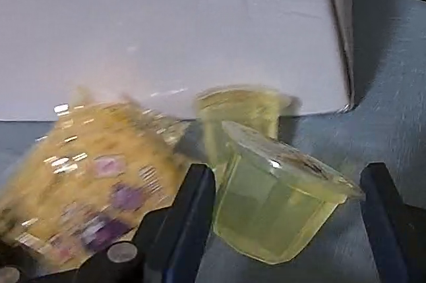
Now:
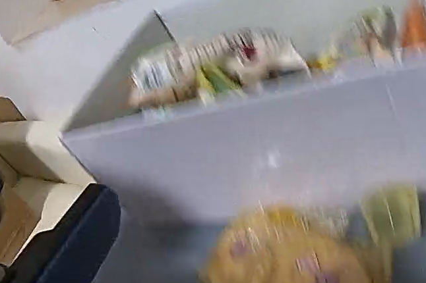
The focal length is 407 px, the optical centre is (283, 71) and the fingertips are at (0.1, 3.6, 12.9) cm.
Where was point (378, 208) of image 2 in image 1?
[219, 117]
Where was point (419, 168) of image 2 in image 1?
[288, 75]
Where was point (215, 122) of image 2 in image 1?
out of view
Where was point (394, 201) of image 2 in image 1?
[241, 110]
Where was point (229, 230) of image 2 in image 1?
[54, 127]
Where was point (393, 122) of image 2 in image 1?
out of view
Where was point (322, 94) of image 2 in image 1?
out of view
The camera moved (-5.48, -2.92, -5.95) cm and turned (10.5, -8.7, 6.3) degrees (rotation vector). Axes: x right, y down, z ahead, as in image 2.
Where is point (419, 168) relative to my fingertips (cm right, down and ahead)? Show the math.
Same point in image 1: (288, 75)
Lens distortion: too large to triangulate
Depth by eye ≈ 23.7 cm
Right of the camera ≈ 8.4 cm
Down from the camera ≈ 6.1 cm
From the fingertips = (right, down, depth) - fingertips = (8.4, 6.1, 23.7) - (0.1, 3.6, 12.9) = (8.3, 2.5, 10.8) cm
Between the fingers? no
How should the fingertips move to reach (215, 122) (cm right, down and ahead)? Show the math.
Same point in image 1: out of view, so can't triangulate
Depth by eye ≈ 23.6 cm
Right of the camera = (x - centre x) · depth / focal length = (215 - 283) · 23.6 / 407 = -3.9 cm
Down from the camera = (y - centre y) · depth / focal length = (122 - 71) · 23.6 / 407 = 3.0 cm
From the fingertips = (right, down, depth) - fingertips = (-3.9, 3.0, 23.6) - (0.1, 3.6, 12.9) = (-4.0, -0.6, 10.7) cm
Between the fingers? no
